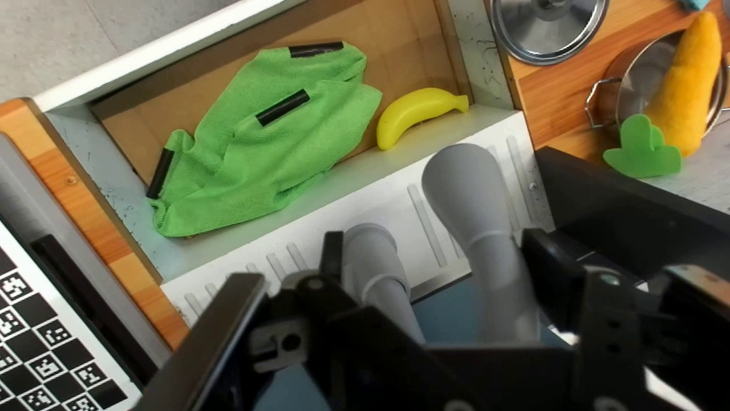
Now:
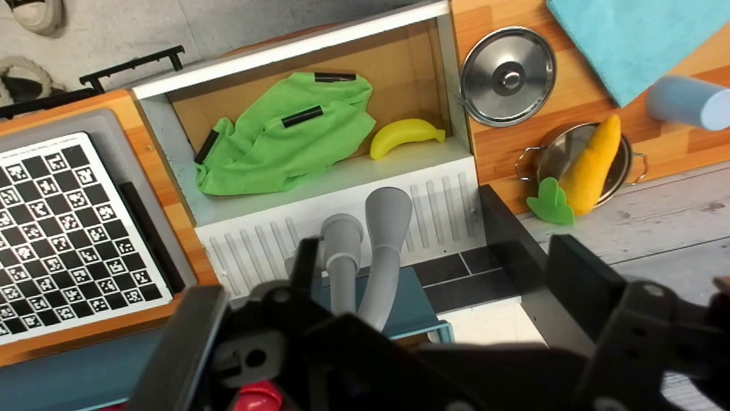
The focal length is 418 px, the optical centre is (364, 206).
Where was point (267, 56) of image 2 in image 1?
[219, 19]
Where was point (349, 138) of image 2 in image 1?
[351, 122]
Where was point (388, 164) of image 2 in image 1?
[403, 151]
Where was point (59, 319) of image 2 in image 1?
out of view
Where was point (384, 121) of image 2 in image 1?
[387, 100]
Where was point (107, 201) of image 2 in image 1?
[13, 268]
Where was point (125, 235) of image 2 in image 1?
[52, 316]
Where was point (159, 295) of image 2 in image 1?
[123, 396]
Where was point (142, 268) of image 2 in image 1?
[89, 361]
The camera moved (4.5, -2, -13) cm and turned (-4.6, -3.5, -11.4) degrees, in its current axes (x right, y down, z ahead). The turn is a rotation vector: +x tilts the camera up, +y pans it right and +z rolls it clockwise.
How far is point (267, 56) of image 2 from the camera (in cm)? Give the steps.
Match in image 1: (219, 19)
Lens distortion: small
With the camera's turn undone = (219, 19) rotated by (4.6, 3.5, 11.4) degrees = (285, -43)
Shift in y = -43 - 56 = -99 px
Pixels from centre = -43 - 206 = -249 px
Depth = (focal length * move down - pixels from centre * move ahead) / shift = (418 * (-2) - (-249) * (-13)) / (-99) = (-836 - 3237) / (-99) = -4073 / (-99) = 41.1 cm
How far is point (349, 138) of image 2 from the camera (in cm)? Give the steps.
Match in image 1: (351, 122)
Lens distortion: small
With the camera's turn undone = (351, 122) rotated by (4.6, 3.5, 11.4) degrees = (397, 88)
Shift in y = 88 - 138 = -50 px
Pixels from centre = 88 - 206 = -118 px
Depth = (focal length * move down - pixels from centre * move ahead) / shift = (418 * (-2) - (-118) * (-13)) / (-50) = (-836 - 1534) / (-50) = -2370 / (-50) = 47.4 cm
